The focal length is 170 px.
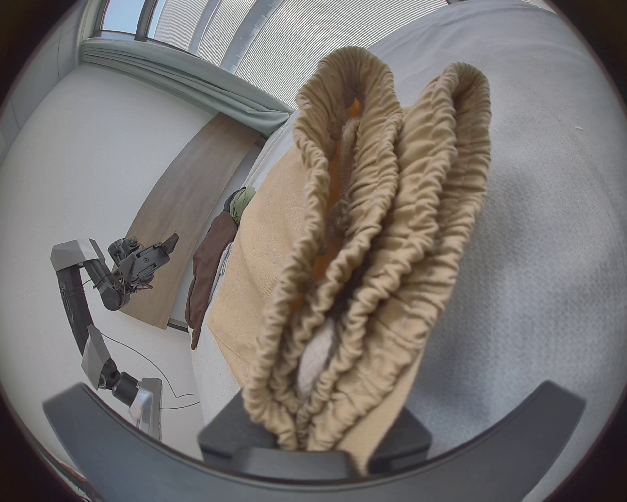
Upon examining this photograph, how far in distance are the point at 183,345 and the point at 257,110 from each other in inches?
61.63

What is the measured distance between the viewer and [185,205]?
82.6 centimetres

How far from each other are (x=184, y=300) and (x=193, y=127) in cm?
118.1

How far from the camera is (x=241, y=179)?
106.1 cm

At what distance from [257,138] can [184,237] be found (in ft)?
3.097

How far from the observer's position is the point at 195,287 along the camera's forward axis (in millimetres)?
449

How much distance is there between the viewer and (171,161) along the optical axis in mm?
802

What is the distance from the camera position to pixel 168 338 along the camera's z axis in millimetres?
678

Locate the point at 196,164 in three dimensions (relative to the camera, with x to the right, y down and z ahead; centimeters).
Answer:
(-74.1, -55.9, 88.0)

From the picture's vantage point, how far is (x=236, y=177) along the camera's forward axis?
104.1 cm

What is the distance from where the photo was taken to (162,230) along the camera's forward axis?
0.733 metres

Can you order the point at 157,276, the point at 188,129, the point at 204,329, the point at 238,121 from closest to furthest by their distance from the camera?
the point at 204,329
the point at 157,276
the point at 188,129
the point at 238,121

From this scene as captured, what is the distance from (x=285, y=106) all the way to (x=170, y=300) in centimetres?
141.3

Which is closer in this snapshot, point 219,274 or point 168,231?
point 219,274

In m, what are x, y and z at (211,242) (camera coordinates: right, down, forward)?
(-0.310, -0.031, 0.474)

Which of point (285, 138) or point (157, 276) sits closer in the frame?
point (285, 138)

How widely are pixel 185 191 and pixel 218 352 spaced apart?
1.009m

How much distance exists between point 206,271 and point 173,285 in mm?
554

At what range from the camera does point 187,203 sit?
2.736 ft

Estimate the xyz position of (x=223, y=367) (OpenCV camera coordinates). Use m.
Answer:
(-0.114, 0.148, 0.177)

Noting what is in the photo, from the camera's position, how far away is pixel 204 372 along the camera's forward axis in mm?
239

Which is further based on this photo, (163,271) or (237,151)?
(237,151)

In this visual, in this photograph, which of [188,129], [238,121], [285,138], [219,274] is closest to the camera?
[219,274]
